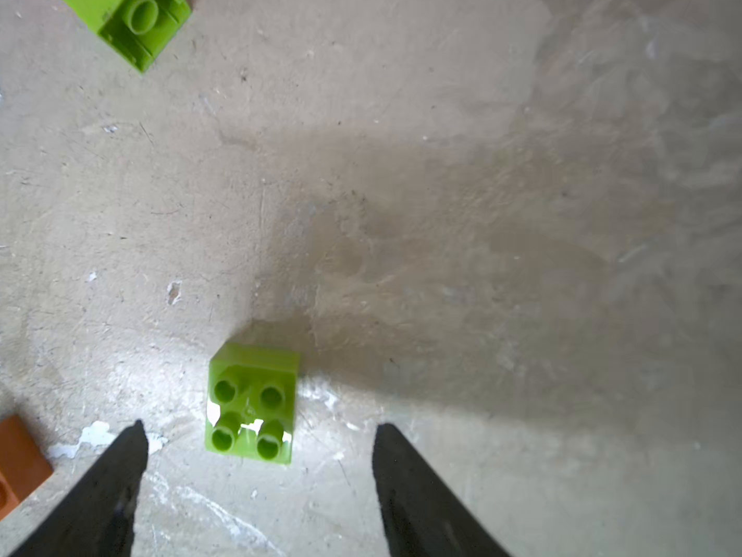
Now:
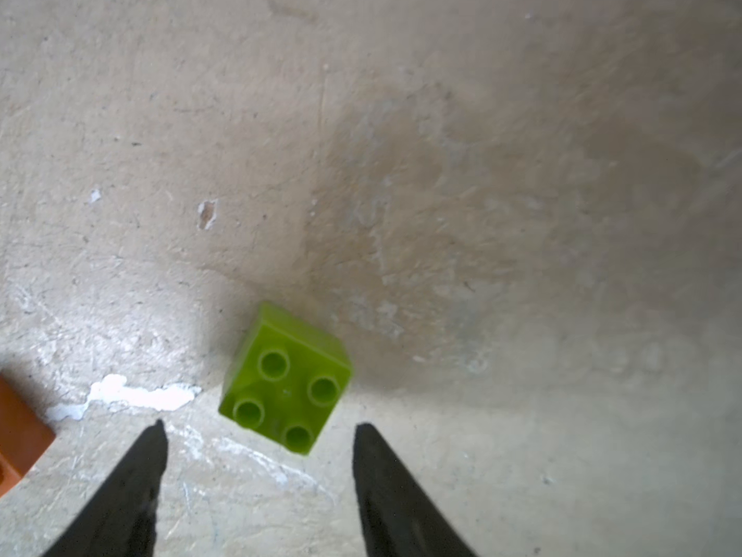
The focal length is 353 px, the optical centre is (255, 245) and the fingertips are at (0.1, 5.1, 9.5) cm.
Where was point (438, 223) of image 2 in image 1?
[363, 305]
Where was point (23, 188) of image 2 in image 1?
[43, 269]
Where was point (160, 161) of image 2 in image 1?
[140, 251]
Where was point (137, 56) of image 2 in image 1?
[126, 175]
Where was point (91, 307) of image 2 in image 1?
[86, 364]
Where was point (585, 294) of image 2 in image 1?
[507, 375]
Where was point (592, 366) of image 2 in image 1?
[524, 447]
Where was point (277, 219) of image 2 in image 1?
[228, 298]
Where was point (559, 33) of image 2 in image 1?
[454, 150]
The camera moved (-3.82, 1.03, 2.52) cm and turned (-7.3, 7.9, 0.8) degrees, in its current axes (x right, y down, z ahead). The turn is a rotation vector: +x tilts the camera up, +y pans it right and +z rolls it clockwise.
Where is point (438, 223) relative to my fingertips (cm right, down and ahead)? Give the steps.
Same point in image 1: (363, 305)
Lens distortion: small
Corrected for the turn = (363, 305) rotated by (7.3, -7.9, -0.8) degrees = (311, 257)
Shift in x = 311 - 438 = -127 px
Pixels from centre = 311 - 255 = 56 px
Depth = (focal length × move right - pixels from centre × move ahead) / shift = (353 × (-3.82) - 56 × 2.52) / (-127) = (-1348.46 - 141.12) / (-127) = -1489.58 / (-127) = 11.7 cm
Right of the camera = (x - centre x) × depth / focal length = (438 - 255) × 11.7 / 353 = 6.1 cm
Down from the camera = (y - centre y) × depth / focal length = (223 - 245) × 11.7 / 353 = -0.7 cm
From the fingertips = (right, down, depth) - fingertips = (6.1, -0.7, 11.7) - (0.1, 5.1, 9.5) = (6.0, -5.8, 2.2) cm
Is that point where the fingertips would close? no
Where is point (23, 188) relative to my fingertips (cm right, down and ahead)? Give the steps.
Same point in image 1: (43, 269)
Lens distortion: small
Corrected for the turn = (43, 269) rotated by (7.3, -7.9, -0.8) degrees = (-29, 228)
Shift in x = -29 - 23 = -52 px
Pixels from centre = -29 - 255 = -284 px
Depth = (focal length × move right - pixels from centre × move ahead) / shift = (353 × (-3.82) - (-284) × 2.52) / (-52) = (-1348.46 - (-715.68)) / (-52) = -632.78 / (-52) = 12.2 cm
Right of the camera ≈ -8.1 cm
Down from the camera ≈ -1.8 cm
From the fingertips = (right, down, depth) - fingertips = (-8.1, -1.8, 12.2) - (0.1, 5.1, 9.5) = (-8.2, -6.9, 2.7) cm
Is that point where the fingertips would close? no
